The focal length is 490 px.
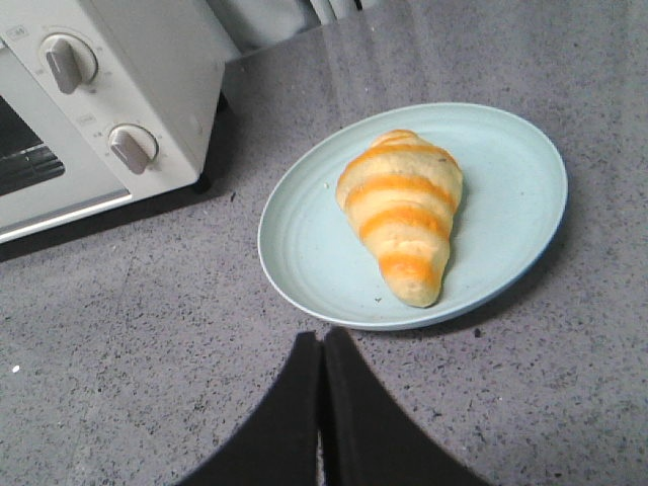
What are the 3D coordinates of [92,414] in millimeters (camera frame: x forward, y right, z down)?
(321, -151, 117)

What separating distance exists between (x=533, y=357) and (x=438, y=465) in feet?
0.68

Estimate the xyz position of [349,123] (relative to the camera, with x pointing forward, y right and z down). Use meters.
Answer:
(0.454, 0.020, -0.100)

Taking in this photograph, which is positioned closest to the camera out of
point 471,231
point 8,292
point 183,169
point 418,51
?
point 471,231

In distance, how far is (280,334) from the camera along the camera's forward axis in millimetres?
314

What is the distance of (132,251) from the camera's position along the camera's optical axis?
42.9 centimetres

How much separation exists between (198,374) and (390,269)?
139 mm

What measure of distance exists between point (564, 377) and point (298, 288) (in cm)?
16.1

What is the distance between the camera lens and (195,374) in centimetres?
31.5

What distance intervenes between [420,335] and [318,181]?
16.3cm

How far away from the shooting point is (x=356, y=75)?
0.51 metres

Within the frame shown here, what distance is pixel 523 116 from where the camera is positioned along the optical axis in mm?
376

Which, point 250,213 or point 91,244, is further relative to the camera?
point 91,244

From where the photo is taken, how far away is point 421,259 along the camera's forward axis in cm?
28.1

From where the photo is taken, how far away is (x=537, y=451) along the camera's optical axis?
0.22m

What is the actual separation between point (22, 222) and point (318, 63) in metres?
0.34

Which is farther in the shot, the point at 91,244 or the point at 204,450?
the point at 91,244

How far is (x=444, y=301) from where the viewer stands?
0.932 ft

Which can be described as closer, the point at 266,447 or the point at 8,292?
the point at 266,447

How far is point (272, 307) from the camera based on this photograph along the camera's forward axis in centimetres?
33.2

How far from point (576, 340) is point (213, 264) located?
0.829ft

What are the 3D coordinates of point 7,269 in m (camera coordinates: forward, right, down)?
(0.476, -0.305, 0.035)

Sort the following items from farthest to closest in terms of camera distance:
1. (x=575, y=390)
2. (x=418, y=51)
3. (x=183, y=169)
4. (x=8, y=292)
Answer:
(x=418, y=51)
(x=8, y=292)
(x=183, y=169)
(x=575, y=390)
